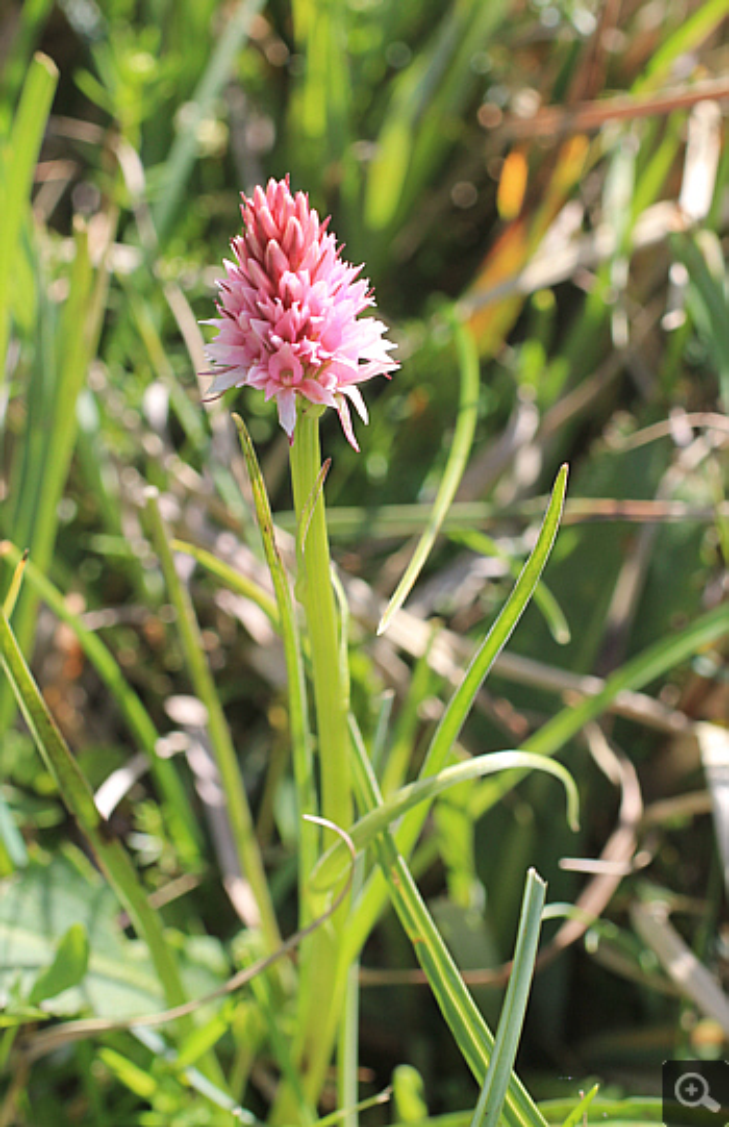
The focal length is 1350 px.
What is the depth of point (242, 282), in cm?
14.1
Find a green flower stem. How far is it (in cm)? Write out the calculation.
Position in the image: (330, 755)
Endpoints: (317, 417), (317, 1098)
Apparent size = 1098 - 417 = 681 px
Physical size ~ 8.2 cm
Distance = focal length * physical size / apparent size = 1350 * 8.2 / 681 = 16.3 cm
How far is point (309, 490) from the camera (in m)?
0.14
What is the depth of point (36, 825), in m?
0.24
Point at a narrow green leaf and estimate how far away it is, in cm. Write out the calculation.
Position in the image: (463, 703)
Endpoints: (355, 940), (563, 469)
Apparent size = sqrt((563 - 355)**2 + (940 - 469)**2) = 515 px
Physical size ~ 6.3 cm
Distance = focal length * physical size / apparent size = 1350 * 6.3 / 515 = 16.5 cm
